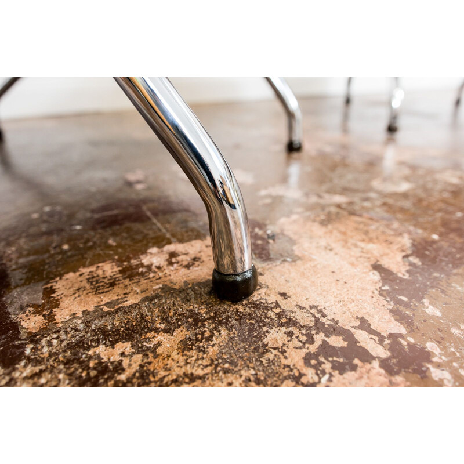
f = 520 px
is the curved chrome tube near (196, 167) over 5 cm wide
nope
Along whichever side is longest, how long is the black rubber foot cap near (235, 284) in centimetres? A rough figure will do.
3
